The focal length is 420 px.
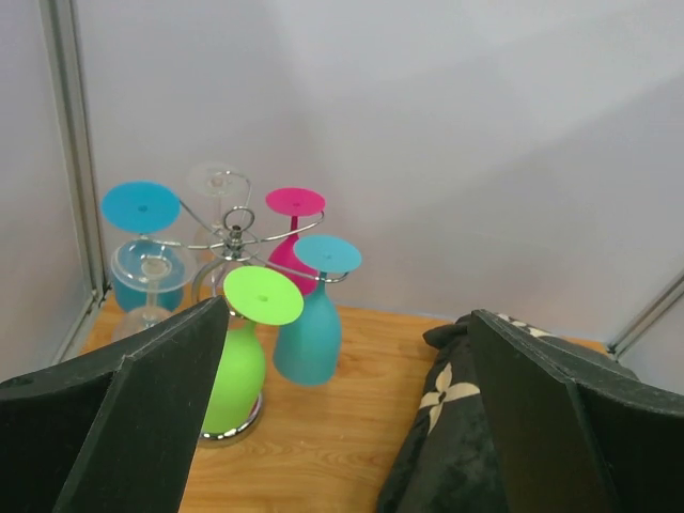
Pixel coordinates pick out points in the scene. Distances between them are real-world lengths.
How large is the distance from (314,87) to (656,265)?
81.9 cm

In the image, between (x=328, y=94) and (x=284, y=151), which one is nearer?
(x=328, y=94)

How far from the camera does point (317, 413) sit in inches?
26.91

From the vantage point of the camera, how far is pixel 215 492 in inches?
21.83

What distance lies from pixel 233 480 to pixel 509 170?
651mm

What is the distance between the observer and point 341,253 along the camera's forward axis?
1.530 ft

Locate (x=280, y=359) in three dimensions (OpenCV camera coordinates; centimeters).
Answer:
(-8.2, 11.9, 50.0)

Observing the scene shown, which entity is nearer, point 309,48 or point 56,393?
point 56,393

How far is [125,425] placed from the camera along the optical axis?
0.083m

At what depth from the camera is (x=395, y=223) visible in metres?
0.775

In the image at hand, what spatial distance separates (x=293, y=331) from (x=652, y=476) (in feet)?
1.424

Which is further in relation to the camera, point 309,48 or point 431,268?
point 431,268

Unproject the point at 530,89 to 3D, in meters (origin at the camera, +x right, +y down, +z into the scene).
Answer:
(0.277, -0.261, 0.631)

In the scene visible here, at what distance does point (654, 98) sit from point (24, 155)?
908 millimetres

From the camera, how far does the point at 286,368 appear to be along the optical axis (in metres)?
0.497

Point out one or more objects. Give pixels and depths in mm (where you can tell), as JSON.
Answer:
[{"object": "rack", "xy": [234, 239], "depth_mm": 448}, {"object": "green glass", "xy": [239, 360]}]

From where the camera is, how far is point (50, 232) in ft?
1.981

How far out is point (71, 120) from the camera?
59.1cm
